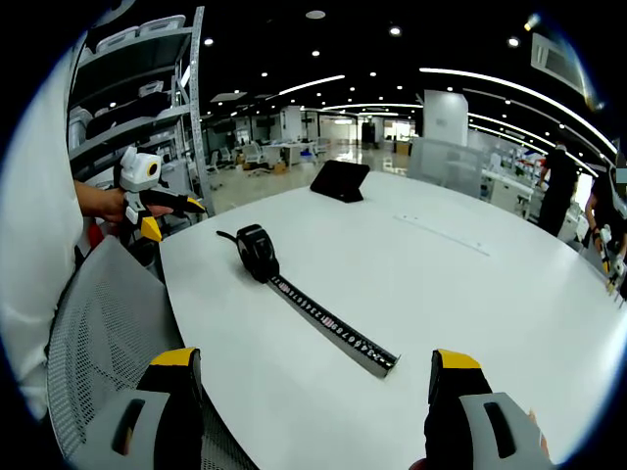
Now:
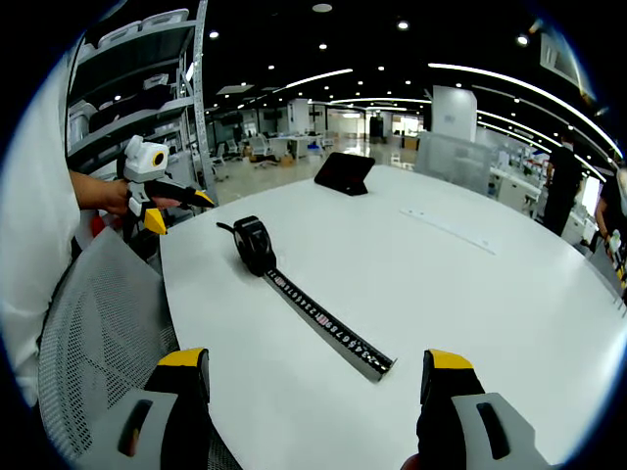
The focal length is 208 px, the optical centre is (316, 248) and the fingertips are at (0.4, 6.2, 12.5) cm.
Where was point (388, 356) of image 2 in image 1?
[392, 354]
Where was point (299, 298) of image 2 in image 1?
[304, 302]
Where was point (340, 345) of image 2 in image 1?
[346, 344]
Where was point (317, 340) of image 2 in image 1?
[323, 341]
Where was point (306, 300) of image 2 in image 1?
[311, 304]
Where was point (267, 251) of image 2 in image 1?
[271, 258]
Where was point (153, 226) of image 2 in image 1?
[150, 234]
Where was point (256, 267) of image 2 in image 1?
[259, 274]
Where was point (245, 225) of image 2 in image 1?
[248, 233]
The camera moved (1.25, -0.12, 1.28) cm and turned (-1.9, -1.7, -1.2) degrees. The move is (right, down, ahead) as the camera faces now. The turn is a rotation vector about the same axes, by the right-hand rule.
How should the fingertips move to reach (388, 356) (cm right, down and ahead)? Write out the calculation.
In image 1: (392, 354)
Lens distortion: too large to triangulate
Depth by eye ≈ 20.4 cm
Right of the camera ≈ 8.2 cm
Down from the camera ≈ 12.3 cm
From the fingertips = (right, down, depth) − fingertips = (8.2, 12.3, 20.4) − (0.4, 6.2, 12.5) = (7.8, 6.1, 7.9) cm
Would closing now pinch that exact spot? no
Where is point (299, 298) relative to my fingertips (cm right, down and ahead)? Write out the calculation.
In image 1: (304, 302)
Lens distortion: small
With the camera's turn undone = (304, 302) rotated by (1.9, 1.7, 1.2) degrees = (309, 294)
Shift in x = 309 − 299 = 10 px
Pixels from centre = 309 − 316 = -7 px
Depth = (focal length × move right − pixels from centre × move ahead) ÷ shift = (208 × 1.25 − (-7) × 1.28) ÷ 10 = (260 − (-8.96)) ÷ 10 = 268.96 ÷ 10 = 26.9 cm
Right of the camera = (x − centre x) × depth ÷ focal length = (299 − 316) × 26.9 ÷ 208 = -2.2 cm
Down from the camera = (y − centre y) × depth ÷ focal length = (298 − 248) × 26.9 ÷ 208 = 6.5 cm
From the fingertips = (right, down, depth) − fingertips = (-2.2, 6.5, 26.9) − (0.4, 6.2, 12.5) = (-2.6, 0.3, 14.4) cm
Would closing now pinch that exact spot? no
